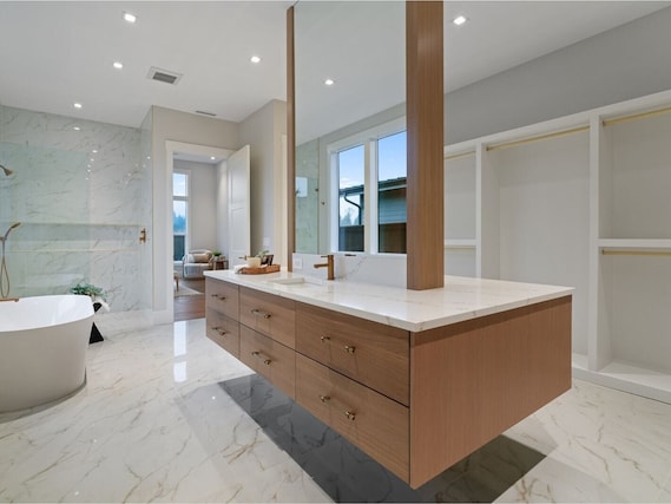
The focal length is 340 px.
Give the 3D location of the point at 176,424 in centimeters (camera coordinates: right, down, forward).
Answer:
(-98, 105, 207)

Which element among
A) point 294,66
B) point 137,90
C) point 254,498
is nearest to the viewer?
point 254,498

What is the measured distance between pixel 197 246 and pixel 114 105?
479cm

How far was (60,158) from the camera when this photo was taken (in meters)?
4.60

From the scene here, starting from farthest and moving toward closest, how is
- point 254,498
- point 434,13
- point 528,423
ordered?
point 528,423 > point 434,13 > point 254,498

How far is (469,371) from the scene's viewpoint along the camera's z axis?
3.85 feet

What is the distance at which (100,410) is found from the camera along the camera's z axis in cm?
222

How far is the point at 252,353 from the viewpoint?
189 cm

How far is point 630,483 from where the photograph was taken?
5.32ft

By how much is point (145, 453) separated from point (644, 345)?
138 inches

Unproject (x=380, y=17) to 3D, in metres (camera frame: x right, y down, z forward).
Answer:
(0.24, -1.29, 1.91)

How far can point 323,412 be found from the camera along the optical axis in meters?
1.37

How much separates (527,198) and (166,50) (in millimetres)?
3642

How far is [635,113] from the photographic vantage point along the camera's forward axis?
8.41 feet

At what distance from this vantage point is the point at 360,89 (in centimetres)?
210

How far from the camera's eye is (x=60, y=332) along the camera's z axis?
2318 mm

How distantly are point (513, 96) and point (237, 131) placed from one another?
3600mm

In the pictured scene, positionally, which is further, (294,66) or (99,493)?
(294,66)

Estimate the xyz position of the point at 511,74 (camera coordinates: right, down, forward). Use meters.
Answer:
(1.70, -1.72, 3.43)

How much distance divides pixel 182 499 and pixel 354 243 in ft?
4.97

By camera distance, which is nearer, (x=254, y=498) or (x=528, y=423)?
(x=254, y=498)

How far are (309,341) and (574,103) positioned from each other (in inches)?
124

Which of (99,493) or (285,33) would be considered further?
(285,33)
